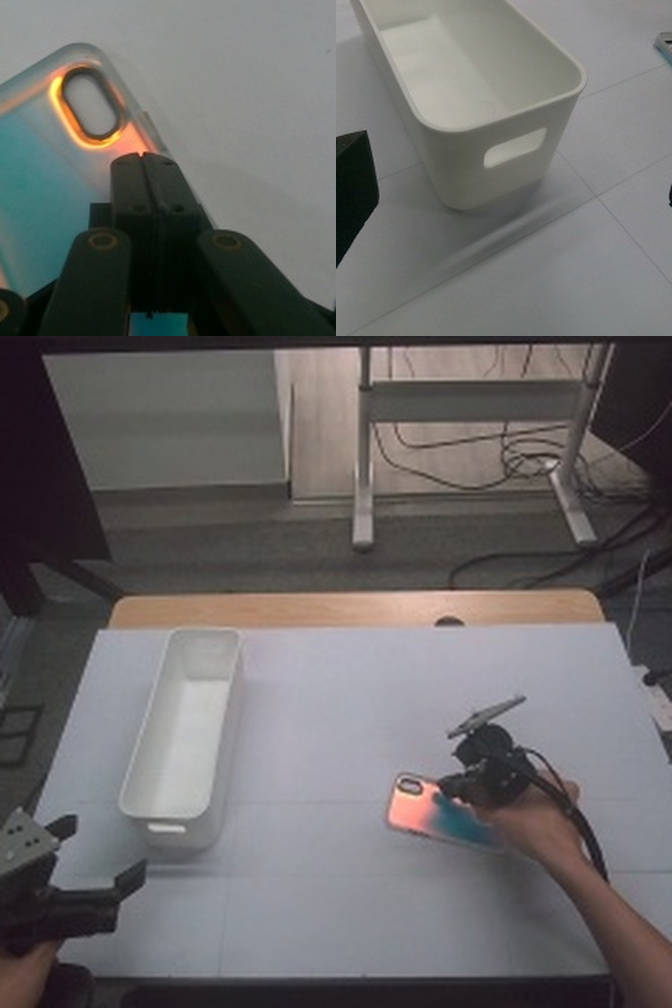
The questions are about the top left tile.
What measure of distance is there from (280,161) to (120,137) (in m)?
0.054

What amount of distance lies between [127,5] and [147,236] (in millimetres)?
102

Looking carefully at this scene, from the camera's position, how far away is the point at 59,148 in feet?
0.411

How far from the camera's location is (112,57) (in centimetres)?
13.5

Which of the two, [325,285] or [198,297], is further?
[325,285]

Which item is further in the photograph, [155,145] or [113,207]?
[155,145]

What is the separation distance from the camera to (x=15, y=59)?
5.26 inches

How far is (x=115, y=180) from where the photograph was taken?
0.089 metres

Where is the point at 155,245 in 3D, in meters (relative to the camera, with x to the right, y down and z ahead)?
(-0.003, 0.016, 0.075)

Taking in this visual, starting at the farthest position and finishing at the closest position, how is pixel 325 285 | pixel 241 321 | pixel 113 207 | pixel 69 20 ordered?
pixel 69 20 → pixel 325 285 → pixel 113 207 → pixel 241 321

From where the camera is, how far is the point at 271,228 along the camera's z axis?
0.398 ft

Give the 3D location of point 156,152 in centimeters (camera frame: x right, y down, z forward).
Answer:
(-0.4, -0.5, 12.6)

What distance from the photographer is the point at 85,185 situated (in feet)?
0.402

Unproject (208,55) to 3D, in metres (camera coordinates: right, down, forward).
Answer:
(0.014, -0.041, 0.136)

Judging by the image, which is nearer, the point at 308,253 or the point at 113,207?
the point at 113,207

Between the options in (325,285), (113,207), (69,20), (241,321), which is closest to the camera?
(241,321)

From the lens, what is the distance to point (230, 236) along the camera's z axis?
0.075m

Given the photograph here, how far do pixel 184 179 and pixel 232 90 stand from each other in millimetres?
55

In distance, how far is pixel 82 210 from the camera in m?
0.120

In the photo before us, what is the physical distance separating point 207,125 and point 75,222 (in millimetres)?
56

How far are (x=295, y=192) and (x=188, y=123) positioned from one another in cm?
4.1

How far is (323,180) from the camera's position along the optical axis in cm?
12.6

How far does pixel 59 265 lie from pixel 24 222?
0.019 metres
